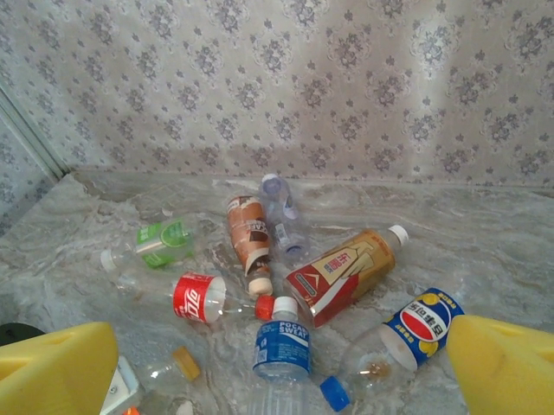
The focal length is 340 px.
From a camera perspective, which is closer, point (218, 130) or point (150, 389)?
point (150, 389)

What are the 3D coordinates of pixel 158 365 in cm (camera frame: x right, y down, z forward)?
(-15.3, 20.2, 43.1)

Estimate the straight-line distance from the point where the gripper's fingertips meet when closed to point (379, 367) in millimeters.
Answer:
327

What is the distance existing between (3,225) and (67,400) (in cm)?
87.3

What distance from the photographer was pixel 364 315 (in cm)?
43.6

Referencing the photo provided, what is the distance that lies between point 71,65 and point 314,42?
18.19 inches

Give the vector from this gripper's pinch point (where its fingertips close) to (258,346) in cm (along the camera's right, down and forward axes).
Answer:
(-2.3, 11.7, 27.7)

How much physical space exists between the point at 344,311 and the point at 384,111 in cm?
31.9

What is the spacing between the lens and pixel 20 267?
601 mm

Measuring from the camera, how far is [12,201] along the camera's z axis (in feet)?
2.494

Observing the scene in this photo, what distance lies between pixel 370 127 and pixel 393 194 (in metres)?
0.121

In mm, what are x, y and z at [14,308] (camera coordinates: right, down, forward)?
(-423, 161, 536)

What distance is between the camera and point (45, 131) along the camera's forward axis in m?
0.777

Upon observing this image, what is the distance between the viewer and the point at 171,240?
0.518 meters

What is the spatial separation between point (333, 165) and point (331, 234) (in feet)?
0.520

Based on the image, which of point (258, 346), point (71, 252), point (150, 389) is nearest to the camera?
point (258, 346)

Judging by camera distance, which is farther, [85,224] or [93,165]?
[93,165]

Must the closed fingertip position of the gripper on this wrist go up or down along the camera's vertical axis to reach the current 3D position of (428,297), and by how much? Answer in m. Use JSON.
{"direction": "down", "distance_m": 0.066}

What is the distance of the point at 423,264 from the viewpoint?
1.562 feet

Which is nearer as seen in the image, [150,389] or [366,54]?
[150,389]

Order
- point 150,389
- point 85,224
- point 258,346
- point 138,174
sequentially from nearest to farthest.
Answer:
point 258,346 → point 150,389 → point 85,224 → point 138,174

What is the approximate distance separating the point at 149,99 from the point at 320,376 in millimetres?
558

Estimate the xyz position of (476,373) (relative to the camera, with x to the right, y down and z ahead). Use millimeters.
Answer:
(49, 41, 82)

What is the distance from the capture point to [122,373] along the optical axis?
0.998ft

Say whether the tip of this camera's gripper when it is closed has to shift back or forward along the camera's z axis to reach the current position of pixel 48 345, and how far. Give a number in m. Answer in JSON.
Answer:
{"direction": "back", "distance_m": 0.017}

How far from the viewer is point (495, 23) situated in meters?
0.425

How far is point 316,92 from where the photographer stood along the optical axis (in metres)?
0.548
